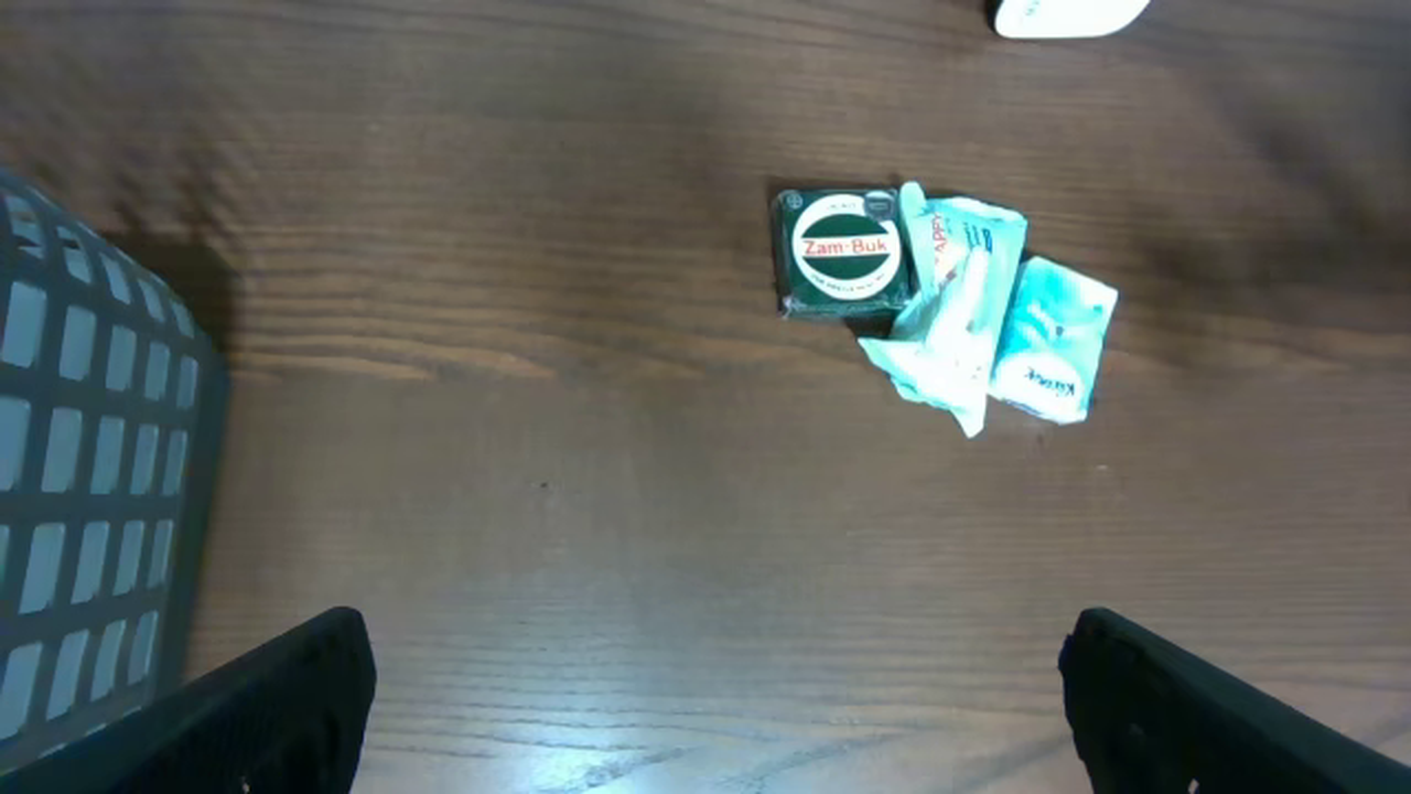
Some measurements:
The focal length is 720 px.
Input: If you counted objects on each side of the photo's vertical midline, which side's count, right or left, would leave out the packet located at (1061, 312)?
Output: Left
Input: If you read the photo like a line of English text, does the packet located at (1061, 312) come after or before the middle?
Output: After
